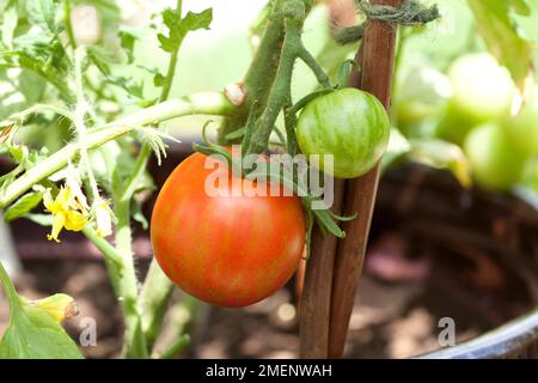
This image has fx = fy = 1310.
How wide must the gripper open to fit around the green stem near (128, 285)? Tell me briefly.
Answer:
Just about 0.01 meters.
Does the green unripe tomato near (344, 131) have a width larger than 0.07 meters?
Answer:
nope
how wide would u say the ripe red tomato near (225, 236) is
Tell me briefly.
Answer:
0.07 meters wide.
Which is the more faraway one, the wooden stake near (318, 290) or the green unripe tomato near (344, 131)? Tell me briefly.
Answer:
The wooden stake.
